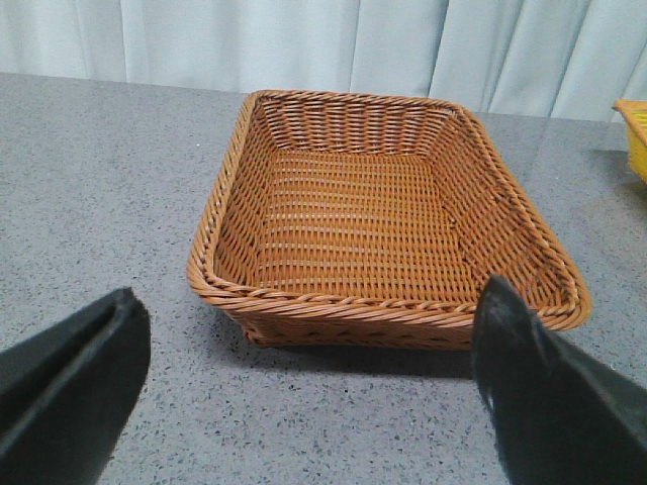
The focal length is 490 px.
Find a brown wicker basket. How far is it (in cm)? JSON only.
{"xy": [362, 214], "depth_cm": 45.0}
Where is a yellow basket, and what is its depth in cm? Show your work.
Pixel: (632, 110)
Edges: (630, 100), (630, 166)
Apparent size = 166 - 100 = 66 px
Actual size ≈ 8.1 cm
Distance = focal length × actual size / apparent size = 490 × 8.1 / 66 = 60.1 cm
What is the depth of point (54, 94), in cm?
64.4
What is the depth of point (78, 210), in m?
0.436
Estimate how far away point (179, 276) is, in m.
0.375
